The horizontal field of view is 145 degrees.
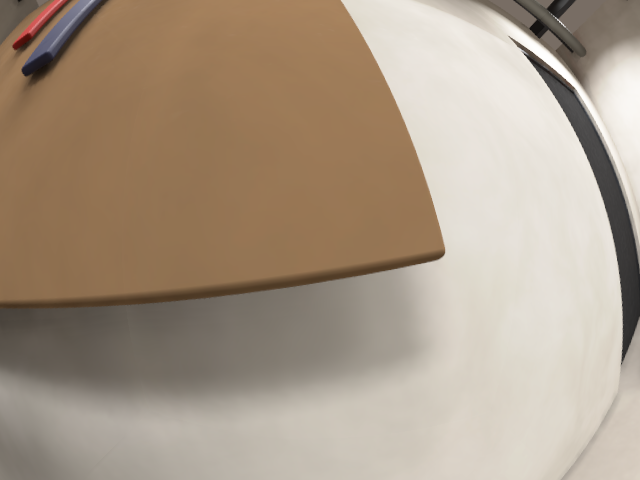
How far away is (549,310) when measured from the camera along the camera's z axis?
421mm

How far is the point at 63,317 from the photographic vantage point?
0.24 metres

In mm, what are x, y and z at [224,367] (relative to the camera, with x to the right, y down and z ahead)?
(-126, 168, 287)

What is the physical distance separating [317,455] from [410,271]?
31.6 cm

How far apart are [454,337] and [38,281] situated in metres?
0.58

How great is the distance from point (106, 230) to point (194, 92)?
17.9 centimetres

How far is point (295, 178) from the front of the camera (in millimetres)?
227

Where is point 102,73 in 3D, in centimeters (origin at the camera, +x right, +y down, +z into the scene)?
(-32.6, -25.0, 21.7)

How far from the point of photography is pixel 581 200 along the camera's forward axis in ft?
1.94

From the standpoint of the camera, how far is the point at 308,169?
232 millimetres

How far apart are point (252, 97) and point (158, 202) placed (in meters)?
0.15

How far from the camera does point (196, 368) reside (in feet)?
0.91

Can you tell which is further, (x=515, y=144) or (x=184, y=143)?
(x=515, y=144)

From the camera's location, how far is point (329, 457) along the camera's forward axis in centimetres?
27.6

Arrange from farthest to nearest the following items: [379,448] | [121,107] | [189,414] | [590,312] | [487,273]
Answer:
[590,312]
[487,273]
[379,448]
[189,414]
[121,107]

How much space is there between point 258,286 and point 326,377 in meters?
0.19

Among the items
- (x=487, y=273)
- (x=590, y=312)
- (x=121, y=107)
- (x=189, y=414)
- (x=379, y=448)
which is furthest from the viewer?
(x=590, y=312)

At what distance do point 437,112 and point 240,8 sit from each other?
1.510 ft

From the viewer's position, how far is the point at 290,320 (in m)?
0.32

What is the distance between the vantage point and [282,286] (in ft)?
0.68

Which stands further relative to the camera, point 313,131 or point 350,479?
point 350,479

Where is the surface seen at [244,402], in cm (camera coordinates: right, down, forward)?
(-10.1, 21.8, 27.9)

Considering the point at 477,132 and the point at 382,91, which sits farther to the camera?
the point at 477,132
